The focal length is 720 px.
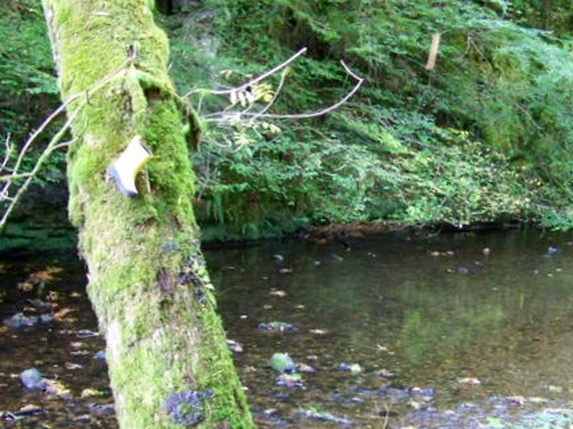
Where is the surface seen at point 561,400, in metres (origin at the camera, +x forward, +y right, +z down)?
(6.30, 2.40, 1.62)

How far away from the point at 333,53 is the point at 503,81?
3571 mm

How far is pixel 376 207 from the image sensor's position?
43.7 feet

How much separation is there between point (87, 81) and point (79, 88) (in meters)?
0.04

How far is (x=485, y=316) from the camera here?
9.07m

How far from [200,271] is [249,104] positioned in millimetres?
607

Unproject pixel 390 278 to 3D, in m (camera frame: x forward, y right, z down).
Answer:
(10.79, 1.55, 0.96)

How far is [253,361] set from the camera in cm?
688

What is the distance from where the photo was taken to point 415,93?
13.1m

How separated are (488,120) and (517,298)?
14.4ft

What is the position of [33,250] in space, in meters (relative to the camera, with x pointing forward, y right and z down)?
(10.96, -3.88, 0.55)

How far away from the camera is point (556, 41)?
15.7 meters

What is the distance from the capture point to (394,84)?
1292 cm

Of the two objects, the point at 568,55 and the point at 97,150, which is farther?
the point at 568,55

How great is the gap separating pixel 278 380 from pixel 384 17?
7552mm

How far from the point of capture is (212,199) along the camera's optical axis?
38.2 feet

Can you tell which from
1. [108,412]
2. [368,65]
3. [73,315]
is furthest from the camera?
[368,65]

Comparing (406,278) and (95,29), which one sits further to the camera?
(406,278)

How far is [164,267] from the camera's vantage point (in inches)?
95.4

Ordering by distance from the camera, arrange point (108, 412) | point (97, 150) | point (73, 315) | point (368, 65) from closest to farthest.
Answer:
point (97, 150) < point (108, 412) < point (73, 315) < point (368, 65)

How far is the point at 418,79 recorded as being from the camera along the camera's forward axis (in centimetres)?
1319

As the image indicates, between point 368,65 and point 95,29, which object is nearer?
point 95,29

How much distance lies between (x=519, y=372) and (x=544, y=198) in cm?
630
